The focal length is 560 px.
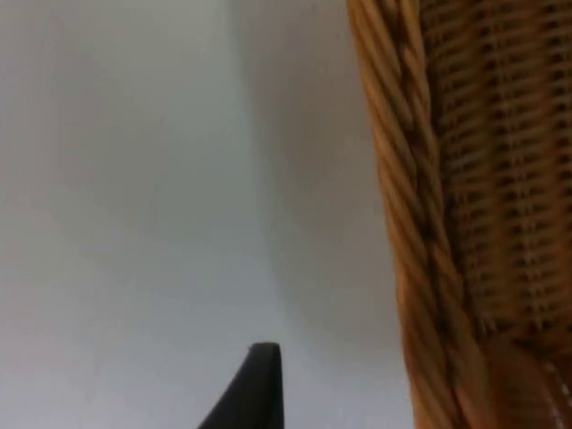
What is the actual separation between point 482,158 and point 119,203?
0.403 ft

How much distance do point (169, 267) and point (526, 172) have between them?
125 mm

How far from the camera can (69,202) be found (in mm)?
191

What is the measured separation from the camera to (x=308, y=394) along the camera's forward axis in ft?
0.664

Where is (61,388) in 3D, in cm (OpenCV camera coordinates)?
(-7.6, 5.9, 19.1)

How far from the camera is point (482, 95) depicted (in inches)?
7.36

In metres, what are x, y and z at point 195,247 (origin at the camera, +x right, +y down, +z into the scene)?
(-0.031, 0.011, 0.196)

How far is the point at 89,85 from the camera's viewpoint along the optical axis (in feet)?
0.628

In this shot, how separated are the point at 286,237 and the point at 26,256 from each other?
87 mm

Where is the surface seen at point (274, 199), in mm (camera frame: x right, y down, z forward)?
(-4, -5, 200)

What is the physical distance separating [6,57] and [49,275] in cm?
7.3

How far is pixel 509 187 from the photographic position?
7.48 inches

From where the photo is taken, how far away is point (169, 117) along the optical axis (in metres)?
0.195

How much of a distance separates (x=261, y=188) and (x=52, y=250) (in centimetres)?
7.3

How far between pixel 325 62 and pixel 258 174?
0.046 m

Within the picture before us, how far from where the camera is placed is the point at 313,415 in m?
0.203

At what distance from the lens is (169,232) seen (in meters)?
0.195

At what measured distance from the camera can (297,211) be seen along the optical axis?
0.201m
